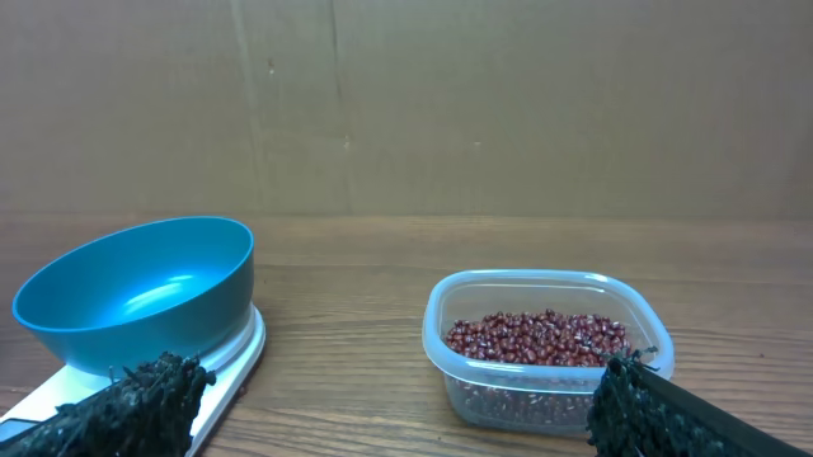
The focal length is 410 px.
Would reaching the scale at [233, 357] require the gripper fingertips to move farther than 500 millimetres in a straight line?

No.

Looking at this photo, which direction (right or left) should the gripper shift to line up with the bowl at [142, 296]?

Left.

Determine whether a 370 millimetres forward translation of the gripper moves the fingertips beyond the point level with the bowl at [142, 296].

Yes.

